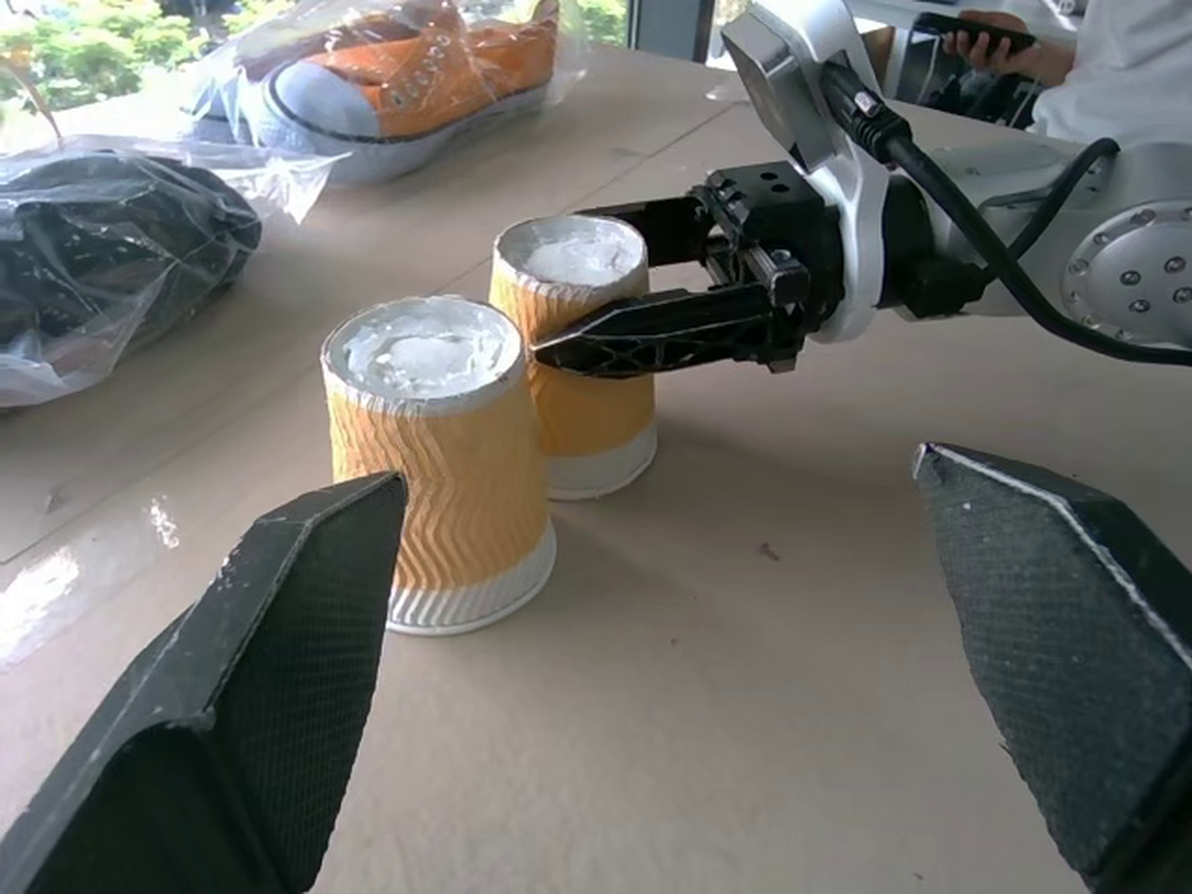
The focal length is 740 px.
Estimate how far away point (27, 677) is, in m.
0.205
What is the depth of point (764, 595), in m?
0.243
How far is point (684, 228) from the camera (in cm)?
28.4
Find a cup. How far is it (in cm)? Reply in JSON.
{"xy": [423, 373], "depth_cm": 19.6}
